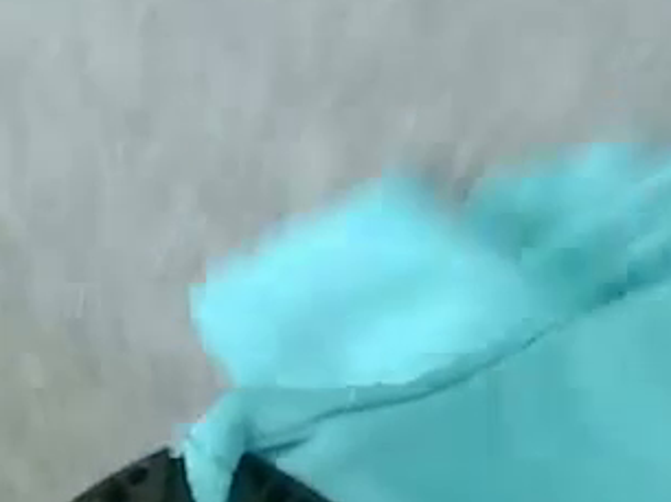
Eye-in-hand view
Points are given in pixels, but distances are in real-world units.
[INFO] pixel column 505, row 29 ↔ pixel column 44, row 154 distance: 4 in
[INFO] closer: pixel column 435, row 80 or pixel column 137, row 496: pixel column 137, row 496
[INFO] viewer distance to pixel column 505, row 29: 9 in
